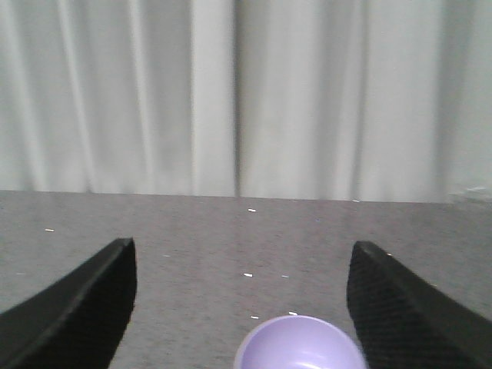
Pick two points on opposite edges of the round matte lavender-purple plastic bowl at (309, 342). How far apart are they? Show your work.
Real size: about 12.3 cm
Opposite edges: (243, 342), (352, 342)
Size in pixels = 352 - 243 = 109 px
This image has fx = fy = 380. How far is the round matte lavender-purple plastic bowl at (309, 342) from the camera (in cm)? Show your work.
Depth = focal length * real size / size in pixels = 380 * 12.3 / 109 = 42.9 cm
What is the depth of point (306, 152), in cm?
76.9
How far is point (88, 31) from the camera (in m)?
0.704
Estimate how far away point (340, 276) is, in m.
0.593
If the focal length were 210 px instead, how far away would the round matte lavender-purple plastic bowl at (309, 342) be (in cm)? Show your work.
Depth = focal length * real size / size in pixels = 210 * 12.3 / 109 = 23.7 cm
